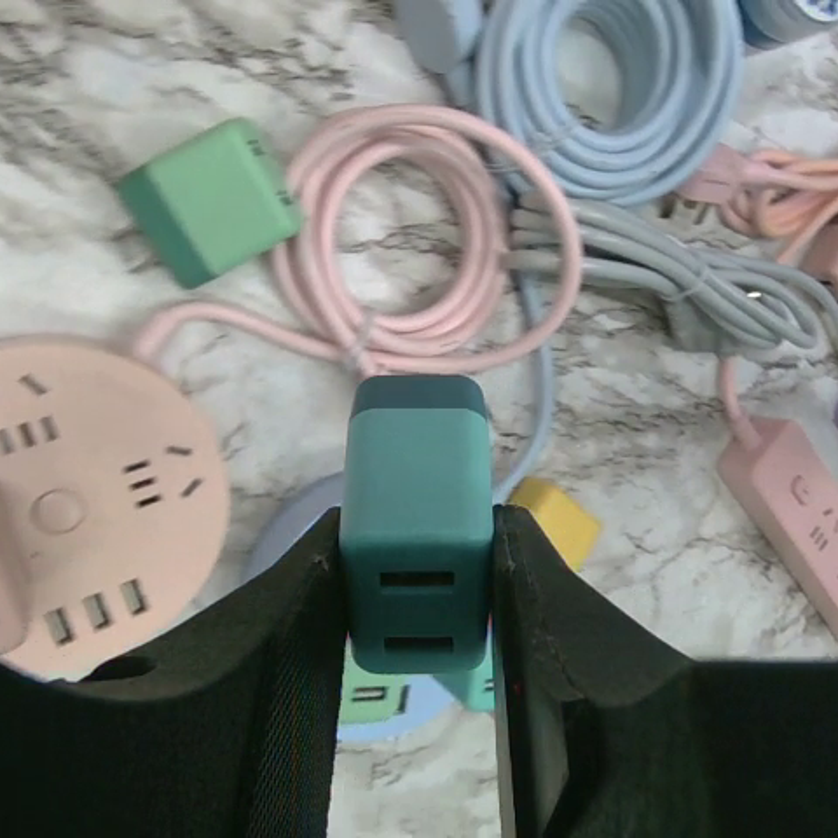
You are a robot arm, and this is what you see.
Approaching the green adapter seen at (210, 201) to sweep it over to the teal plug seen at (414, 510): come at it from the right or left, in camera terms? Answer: left
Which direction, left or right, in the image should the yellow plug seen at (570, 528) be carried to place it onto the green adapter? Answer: left
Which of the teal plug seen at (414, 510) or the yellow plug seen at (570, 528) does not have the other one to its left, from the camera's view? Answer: the teal plug
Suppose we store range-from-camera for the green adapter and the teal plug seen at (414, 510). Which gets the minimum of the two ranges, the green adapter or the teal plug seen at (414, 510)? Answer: the teal plug
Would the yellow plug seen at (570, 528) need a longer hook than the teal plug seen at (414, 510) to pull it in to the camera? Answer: yes
